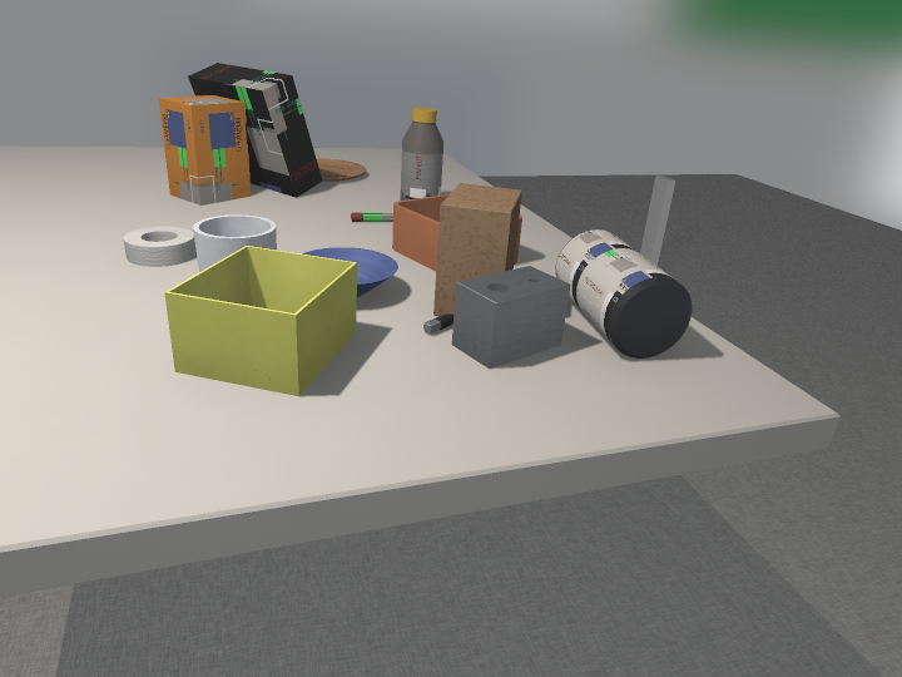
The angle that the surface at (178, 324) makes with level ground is 90°.
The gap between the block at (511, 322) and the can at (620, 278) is 2 cm.
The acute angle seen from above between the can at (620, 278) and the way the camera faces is 14°.
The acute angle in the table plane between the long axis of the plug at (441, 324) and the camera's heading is 38°.
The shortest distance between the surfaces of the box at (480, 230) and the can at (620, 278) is 4 cm.
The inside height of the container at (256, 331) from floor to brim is 6 cm.
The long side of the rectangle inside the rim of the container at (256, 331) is 10 cm.
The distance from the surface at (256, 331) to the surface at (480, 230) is 19 cm.
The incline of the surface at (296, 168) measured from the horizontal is 90°.
